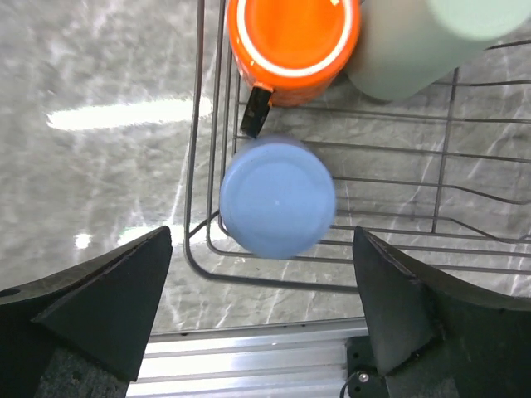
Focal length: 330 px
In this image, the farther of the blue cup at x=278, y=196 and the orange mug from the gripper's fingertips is the orange mug.
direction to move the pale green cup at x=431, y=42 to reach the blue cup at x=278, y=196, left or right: left
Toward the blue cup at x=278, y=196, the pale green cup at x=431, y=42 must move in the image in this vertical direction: down.
